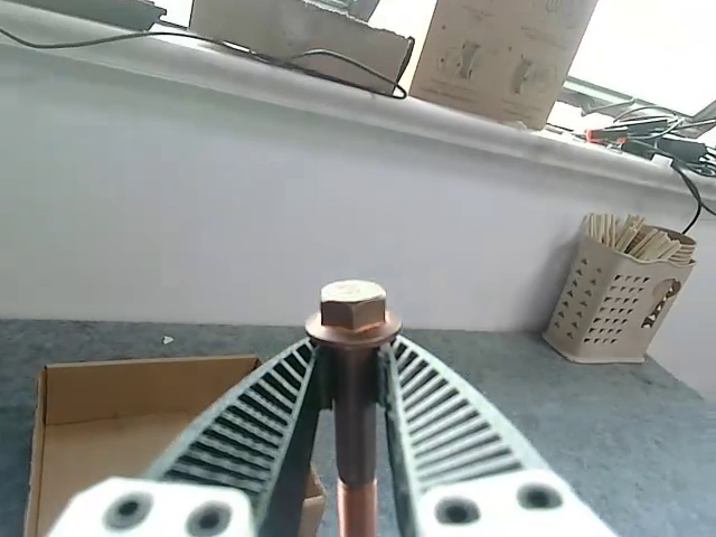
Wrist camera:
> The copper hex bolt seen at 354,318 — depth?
Estimated at 11.9cm.
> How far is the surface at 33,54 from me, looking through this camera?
It's 37.9cm away.
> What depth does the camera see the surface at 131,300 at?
Looks like 48.6cm.
